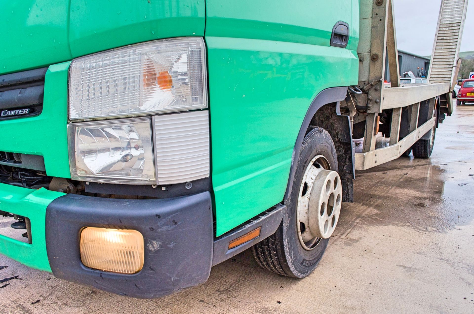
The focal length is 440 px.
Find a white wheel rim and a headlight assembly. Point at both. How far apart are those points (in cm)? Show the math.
White wheel rim: at (318, 202), depth: about 187.6 cm
Headlight assembly: at (140, 97), depth: about 125.0 cm
Gap in the image plane: about 72.7 cm
Depth gap = 187.6 - 125.0 = 62.6 cm
Straight-line distance = sqrt(gap in the image plane^2 + depth gap^2) = sqrt(72.7^2 + 62.6^2) = 95.9 cm
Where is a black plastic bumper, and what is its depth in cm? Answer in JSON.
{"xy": [160, 233], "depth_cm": 124.4}
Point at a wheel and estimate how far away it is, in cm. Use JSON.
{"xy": [306, 211], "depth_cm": 189.3}
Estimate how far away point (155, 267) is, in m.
1.276
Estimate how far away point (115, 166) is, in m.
1.286
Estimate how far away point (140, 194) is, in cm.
130.7
